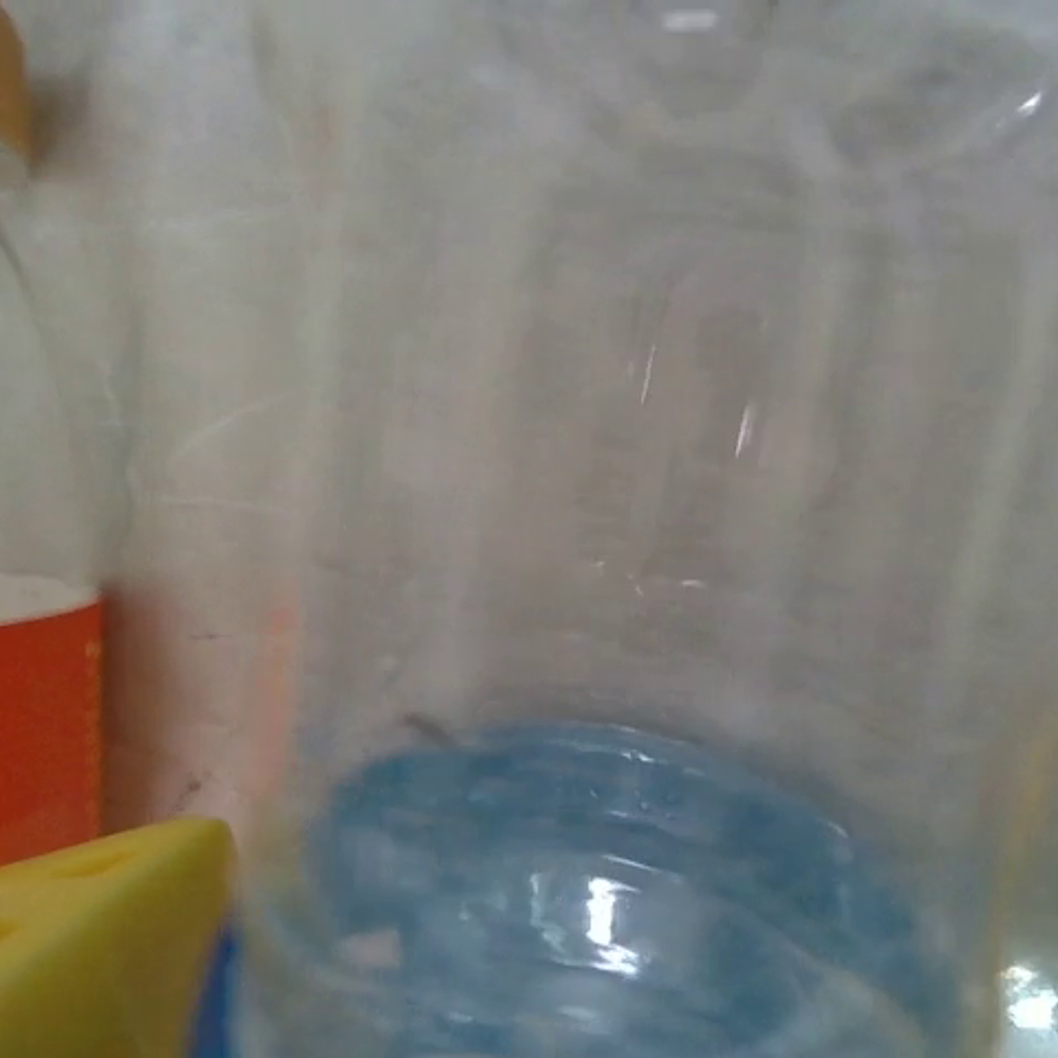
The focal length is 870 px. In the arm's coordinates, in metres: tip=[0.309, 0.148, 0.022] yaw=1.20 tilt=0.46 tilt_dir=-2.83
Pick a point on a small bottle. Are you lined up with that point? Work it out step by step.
Small bottle: pixel (27, 589)
Where the gripper would land: (691, 817)
Gap right in the picture ≈ -0.101 m
Gap up in the picture ≈ 0.024 m
Picture right, in the arm's axes = (cos(yaw), sin(yaw)) = (cos(1.20), sin(1.20)) = (0.362, 0.932)
Picture up, in the arm's axes = (-sin(yaw), cos(yaw)) = (-0.932, 0.362)
Move = gap right * picture right + gap up * picture up = -0.101 * (0.362, 0.932) + 0.024 * (-0.932, 0.362) = (-0.059, -0.085) m
New position = tip + move = (0.309, 0.148) + (-0.059, -0.085) = (0.250, 0.063) m
Distance to move = sqrt((-0.059)^2 + (-0.085)^2) = 0.103 m
Lined up (within 0.02 m)? 0.103 >= 0.02, so no
